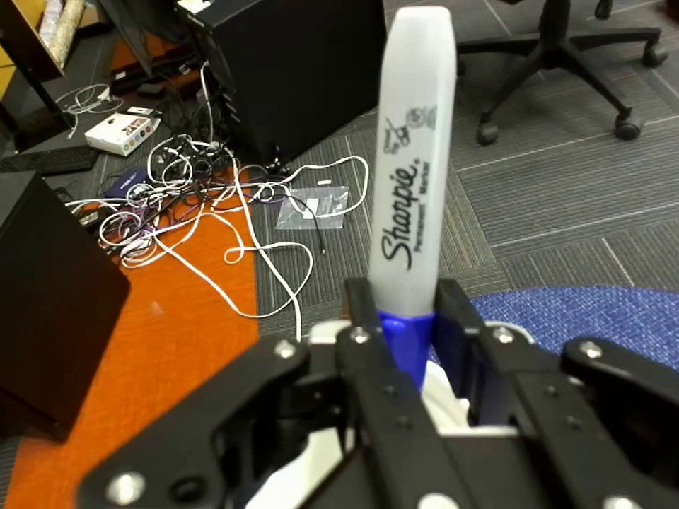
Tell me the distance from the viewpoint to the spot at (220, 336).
120.5cm.
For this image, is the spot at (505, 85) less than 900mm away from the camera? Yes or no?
No.
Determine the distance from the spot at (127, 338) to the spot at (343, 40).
96.5cm.
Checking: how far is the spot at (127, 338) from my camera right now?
123.9cm.
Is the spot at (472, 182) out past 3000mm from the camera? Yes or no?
No.
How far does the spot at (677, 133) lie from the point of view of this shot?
136.2cm.
